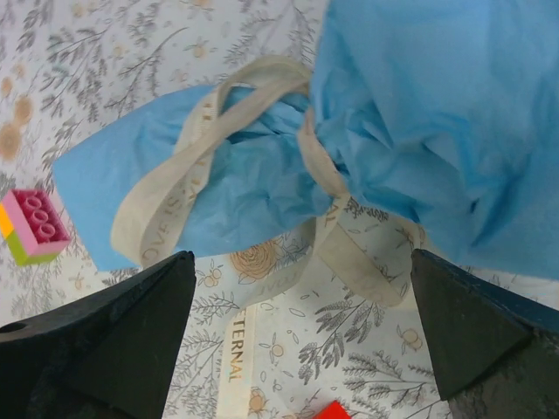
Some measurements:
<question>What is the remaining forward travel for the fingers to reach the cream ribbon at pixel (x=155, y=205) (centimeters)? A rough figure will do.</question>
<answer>4</answer>
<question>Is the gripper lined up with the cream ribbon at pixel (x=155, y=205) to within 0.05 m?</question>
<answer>nope</answer>
